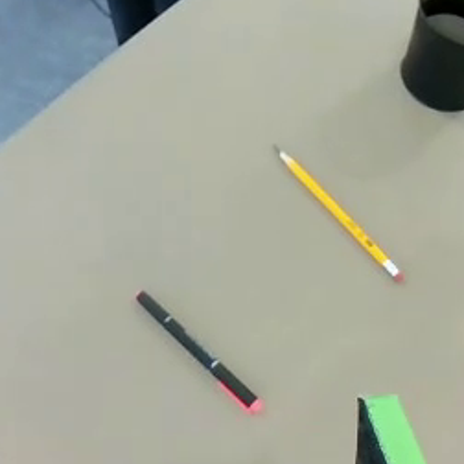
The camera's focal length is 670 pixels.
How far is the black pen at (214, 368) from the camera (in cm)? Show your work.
Actual size ≈ 13.6 cm
Opposite edges: (137, 295), (260, 411)
Size in the image = √((260 − 137)² + (411 − 295)²) = 169 px
Distance = focal length × actual size / size in the image = 670 × 13.6 / 169 = 53.9 cm
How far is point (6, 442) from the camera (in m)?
0.517
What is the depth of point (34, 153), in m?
0.616
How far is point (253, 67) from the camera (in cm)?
62.0
